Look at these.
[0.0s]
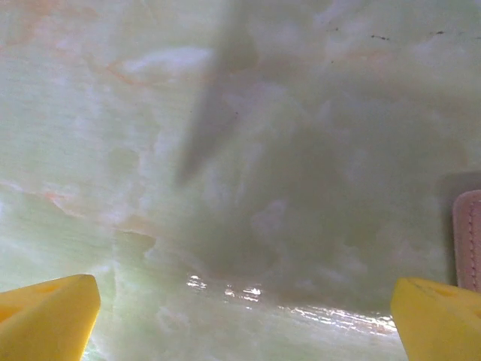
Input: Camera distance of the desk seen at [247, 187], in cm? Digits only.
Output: 10
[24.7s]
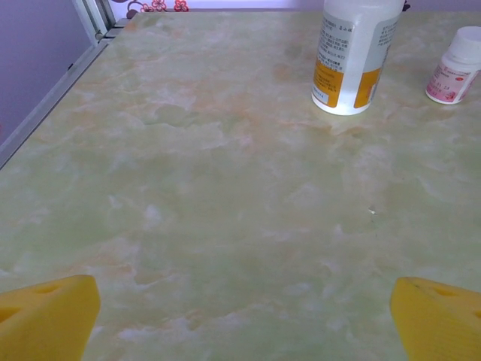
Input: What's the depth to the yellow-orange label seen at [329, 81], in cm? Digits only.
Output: 22
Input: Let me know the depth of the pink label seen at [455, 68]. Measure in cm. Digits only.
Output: 22
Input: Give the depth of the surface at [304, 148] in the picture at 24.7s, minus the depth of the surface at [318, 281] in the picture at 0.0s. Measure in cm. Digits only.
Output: 12
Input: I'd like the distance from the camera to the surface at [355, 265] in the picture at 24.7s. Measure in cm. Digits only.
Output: 16
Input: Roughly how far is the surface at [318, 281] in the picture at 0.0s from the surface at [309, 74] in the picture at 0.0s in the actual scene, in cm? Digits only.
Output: 7
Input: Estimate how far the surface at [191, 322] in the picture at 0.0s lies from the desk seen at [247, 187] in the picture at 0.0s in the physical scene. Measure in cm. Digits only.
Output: 5
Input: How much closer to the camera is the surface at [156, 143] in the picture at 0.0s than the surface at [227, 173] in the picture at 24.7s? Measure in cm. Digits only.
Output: 11
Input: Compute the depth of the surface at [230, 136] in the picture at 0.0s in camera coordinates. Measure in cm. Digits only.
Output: 10
